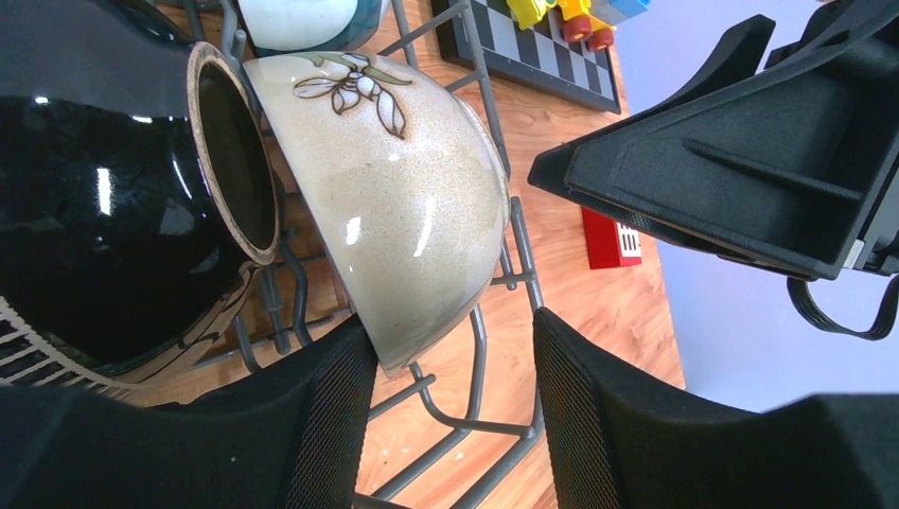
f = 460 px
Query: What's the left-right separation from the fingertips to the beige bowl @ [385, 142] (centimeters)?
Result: 1.8 cm to the left, roughly.
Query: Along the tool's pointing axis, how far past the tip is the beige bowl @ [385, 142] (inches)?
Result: I'd say 0.6 in.
